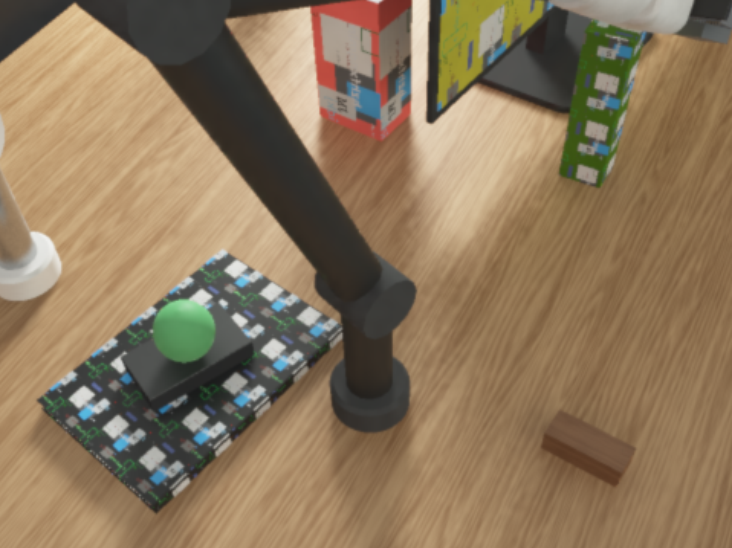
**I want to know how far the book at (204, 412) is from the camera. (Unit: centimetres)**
76.3

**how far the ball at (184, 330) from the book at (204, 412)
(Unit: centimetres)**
8.2

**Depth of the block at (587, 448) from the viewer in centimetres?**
72.0

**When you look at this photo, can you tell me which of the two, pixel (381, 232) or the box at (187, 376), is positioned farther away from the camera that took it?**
pixel (381, 232)

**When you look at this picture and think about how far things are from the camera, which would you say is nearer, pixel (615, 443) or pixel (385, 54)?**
pixel (615, 443)

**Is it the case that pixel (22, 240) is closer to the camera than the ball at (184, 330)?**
No.

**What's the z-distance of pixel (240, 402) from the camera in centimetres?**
77.0

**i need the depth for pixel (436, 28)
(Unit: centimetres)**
84.3

